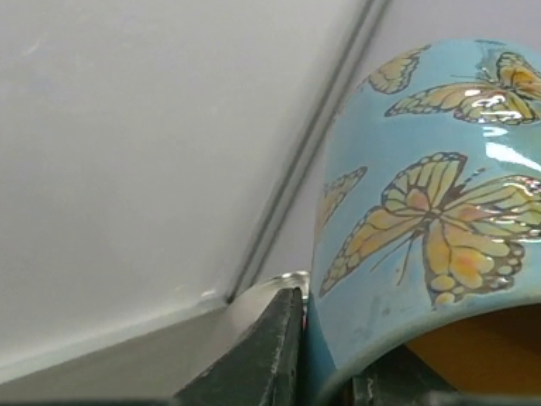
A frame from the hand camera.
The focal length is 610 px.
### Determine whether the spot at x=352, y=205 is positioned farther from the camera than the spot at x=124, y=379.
no

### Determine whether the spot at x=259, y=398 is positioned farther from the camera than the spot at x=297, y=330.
no

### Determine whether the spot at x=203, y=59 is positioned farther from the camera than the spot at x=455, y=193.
yes

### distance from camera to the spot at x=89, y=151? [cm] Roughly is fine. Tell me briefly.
About 64 centimeters.

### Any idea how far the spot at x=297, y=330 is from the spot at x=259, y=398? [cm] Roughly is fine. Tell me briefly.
Around 4 centimeters, point to point.

